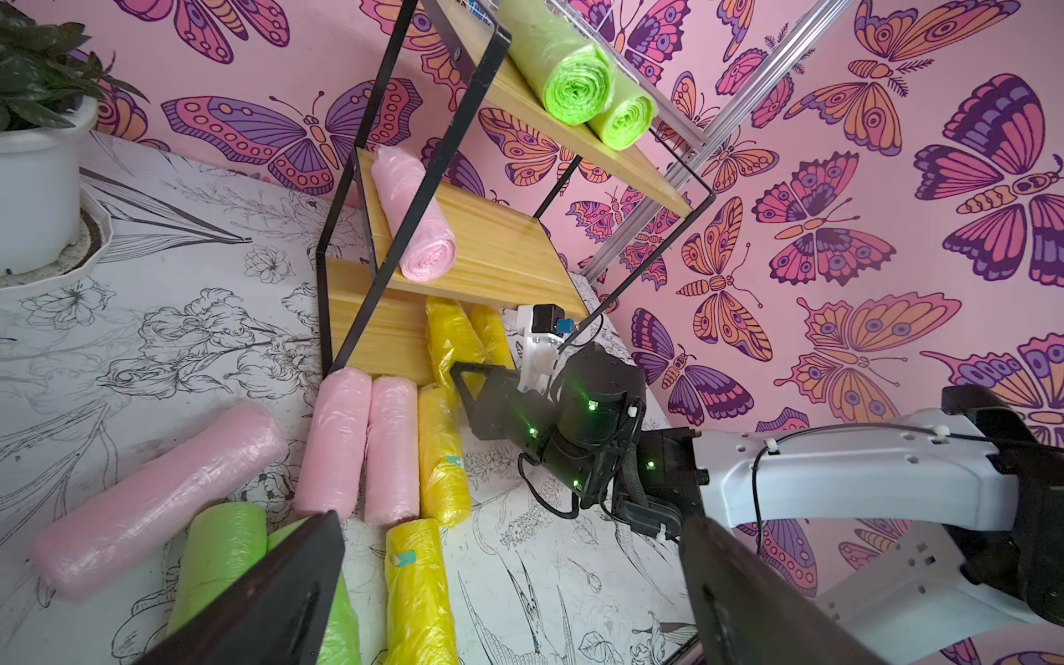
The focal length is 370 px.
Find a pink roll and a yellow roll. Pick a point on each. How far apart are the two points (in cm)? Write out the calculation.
Pink roll: at (119, 527), depth ≈ 24.2 cm
Yellow roll: at (415, 576), depth ≈ 32.1 cm
Gap across the image ≈ 18.8 cm
Depth gap = 32.1 - 24.2 = 7.9 cm
Distance = √(gap across the image² + depth gap²) = √(18.8² + 7.9²) = 20.4 cm
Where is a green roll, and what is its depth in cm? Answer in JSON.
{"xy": [567, 67], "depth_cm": 25.4}
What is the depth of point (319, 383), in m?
0.42
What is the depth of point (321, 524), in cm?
8.8
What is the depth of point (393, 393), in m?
0.41
